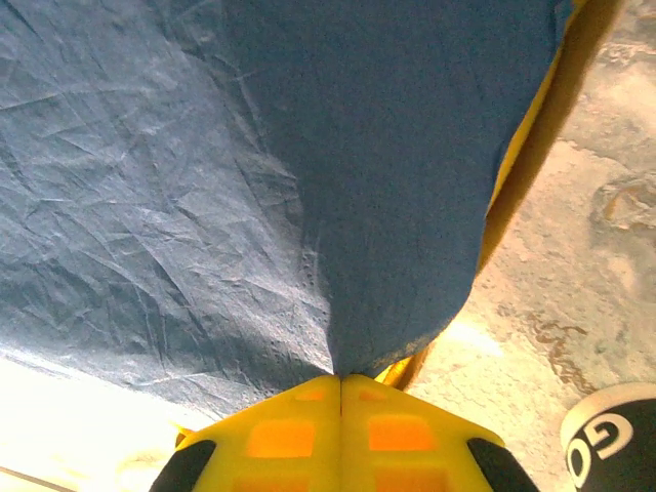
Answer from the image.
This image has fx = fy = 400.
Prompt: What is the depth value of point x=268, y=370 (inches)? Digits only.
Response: 4.5

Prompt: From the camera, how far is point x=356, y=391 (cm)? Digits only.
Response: 8.0

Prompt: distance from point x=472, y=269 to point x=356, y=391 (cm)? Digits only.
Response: 4.5

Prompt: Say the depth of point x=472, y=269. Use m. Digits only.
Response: 0.102

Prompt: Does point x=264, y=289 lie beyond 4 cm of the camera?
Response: Yep.

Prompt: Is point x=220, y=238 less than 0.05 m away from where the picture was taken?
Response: Nope.

